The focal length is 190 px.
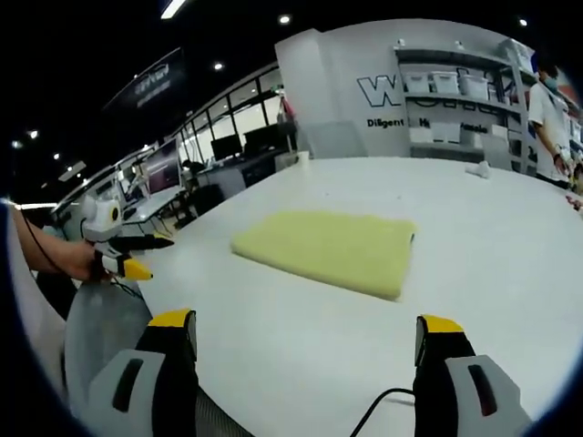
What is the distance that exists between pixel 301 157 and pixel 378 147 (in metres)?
1.83

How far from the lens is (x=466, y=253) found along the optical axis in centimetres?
25.8

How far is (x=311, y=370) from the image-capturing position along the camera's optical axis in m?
0.18

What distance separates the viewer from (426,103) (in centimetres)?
169.7

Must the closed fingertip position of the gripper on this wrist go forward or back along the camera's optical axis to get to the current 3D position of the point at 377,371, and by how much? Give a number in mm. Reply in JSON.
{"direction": "forward", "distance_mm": 29}

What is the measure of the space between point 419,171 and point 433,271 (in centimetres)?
59.7

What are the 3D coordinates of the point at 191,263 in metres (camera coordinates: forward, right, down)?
(0.428, -0.283, 0.090)

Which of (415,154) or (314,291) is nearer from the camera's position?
(314,291)

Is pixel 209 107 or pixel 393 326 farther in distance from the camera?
pixel 209 107

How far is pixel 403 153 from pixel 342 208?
2343 mm

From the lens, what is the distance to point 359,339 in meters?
0.20

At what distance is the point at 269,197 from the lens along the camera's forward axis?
72.8 centimetres

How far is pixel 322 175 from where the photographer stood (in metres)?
0.85

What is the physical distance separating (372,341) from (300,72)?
10.063ft

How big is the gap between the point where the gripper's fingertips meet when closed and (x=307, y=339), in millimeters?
125

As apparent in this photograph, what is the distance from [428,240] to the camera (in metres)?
0.32

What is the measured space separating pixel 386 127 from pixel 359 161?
1.77 m

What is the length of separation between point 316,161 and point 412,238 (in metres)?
0.94

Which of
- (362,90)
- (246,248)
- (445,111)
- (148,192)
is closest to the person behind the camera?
(246,248)

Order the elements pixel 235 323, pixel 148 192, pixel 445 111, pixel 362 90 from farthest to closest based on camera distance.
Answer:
1. pixel 362 90
2. pixel 445 111
3. pixel 148 192
4. pixel 235 323

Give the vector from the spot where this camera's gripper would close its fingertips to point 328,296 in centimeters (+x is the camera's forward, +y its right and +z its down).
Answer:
(14.6, 2.7, 4.6)

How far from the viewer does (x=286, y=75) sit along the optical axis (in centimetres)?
220.1

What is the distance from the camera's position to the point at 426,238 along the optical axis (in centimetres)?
32.8

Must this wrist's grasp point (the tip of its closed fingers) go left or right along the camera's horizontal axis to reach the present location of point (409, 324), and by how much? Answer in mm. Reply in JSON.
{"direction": "right", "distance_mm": 124}

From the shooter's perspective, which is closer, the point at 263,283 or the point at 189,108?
the point at 263,283

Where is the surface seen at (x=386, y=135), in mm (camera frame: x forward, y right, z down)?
(2237, 1145, -1271)

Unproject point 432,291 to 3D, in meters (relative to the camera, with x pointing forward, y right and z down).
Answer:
(0.225, 0.189, 0.093)
